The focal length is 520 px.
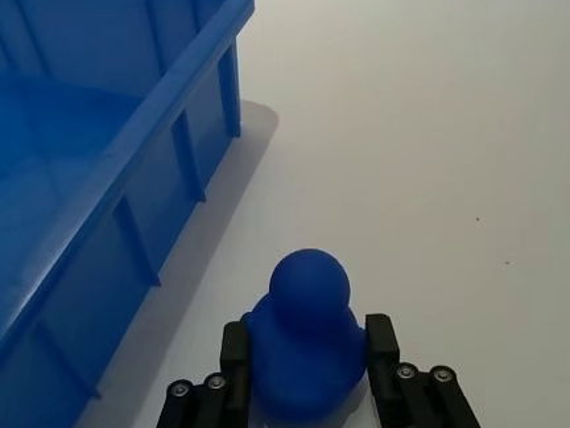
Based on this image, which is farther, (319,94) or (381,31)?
(381,31)

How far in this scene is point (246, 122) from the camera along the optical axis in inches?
10.71

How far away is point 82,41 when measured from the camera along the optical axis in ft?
0.861

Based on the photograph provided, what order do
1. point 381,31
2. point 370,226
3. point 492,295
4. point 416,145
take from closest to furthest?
1. point 492,295
2. point 370,226
3. point 416,145
4. point 381,31

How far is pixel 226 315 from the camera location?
19.7 centimetres

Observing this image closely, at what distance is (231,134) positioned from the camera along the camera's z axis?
258mm

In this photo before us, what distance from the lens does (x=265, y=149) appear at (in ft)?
0.843

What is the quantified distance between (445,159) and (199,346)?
0.480 feet

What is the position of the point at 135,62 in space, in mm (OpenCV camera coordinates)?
(-76, -76, 262)

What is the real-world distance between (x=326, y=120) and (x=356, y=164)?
0.116 ft

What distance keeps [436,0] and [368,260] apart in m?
0.233

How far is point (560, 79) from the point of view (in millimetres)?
294

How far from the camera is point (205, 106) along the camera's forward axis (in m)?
0.215

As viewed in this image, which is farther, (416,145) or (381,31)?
(381,31)

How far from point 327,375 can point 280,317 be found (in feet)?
0.079

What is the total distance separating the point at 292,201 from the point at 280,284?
8.5cm

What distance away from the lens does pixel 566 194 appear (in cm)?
23.5

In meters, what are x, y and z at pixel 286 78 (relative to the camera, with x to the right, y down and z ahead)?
(0.001, -0.078, 0.297)

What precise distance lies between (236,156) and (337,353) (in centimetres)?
12.3

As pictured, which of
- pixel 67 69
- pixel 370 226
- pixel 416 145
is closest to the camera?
pixel 370 226

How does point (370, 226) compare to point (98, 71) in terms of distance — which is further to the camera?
point (98, 71)

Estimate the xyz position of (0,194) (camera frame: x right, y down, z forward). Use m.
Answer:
(-0.128, -0.009, 0.235)

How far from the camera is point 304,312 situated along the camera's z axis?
0.151 metres
